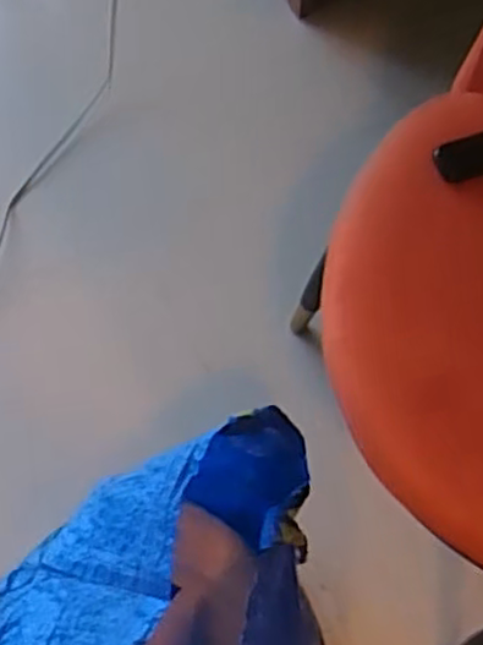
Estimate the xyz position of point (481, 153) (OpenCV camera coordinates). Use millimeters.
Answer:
(209, -147, 746)

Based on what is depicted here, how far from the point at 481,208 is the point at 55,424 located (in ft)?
2.088

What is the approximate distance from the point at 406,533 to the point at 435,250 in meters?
0.415

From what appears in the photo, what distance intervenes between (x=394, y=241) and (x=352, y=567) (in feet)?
1.505

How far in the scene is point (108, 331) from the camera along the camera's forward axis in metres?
1.203

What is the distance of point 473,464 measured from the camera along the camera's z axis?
2.192 feet

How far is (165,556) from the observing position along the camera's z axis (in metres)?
0.744

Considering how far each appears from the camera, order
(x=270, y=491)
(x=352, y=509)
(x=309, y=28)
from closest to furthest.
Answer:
(x=270, y=491) < (x=352, y=509) < (x=309, y=28)

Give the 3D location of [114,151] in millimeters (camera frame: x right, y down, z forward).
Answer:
(-188, -251, 1258)

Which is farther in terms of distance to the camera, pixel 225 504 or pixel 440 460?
pixel 225 504

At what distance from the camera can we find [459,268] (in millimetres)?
721

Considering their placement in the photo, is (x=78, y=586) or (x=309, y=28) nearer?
(x=78, y=586)

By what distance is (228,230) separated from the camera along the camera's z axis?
131.3 centimetres

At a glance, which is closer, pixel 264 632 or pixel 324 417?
pixel 264 632

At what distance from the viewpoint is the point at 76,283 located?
1.200 metres

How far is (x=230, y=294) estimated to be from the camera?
1.278 metres

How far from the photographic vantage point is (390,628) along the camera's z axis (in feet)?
3.206

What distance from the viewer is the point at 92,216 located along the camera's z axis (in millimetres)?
1229

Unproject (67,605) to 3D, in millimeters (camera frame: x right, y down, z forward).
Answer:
(-169, 276, 806)

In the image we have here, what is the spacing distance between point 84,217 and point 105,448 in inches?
13.42

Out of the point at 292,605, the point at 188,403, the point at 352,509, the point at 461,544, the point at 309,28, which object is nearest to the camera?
the point at 461,544

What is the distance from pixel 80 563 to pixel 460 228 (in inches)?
19.02

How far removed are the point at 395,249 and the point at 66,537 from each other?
1.455ft
